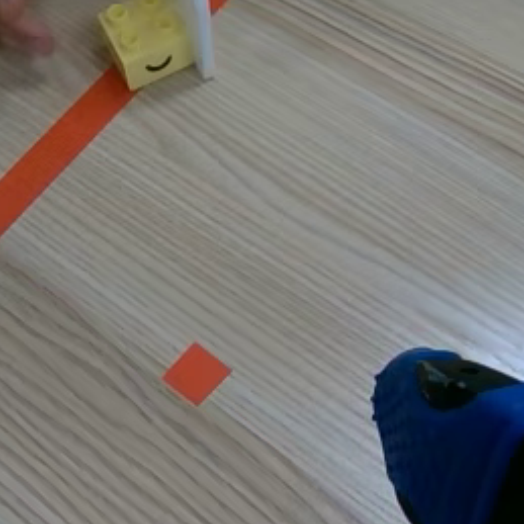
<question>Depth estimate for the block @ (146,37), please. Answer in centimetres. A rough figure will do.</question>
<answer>35 cm</answer>
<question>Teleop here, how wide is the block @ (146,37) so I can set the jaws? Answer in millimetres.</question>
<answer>33 mm</answer>
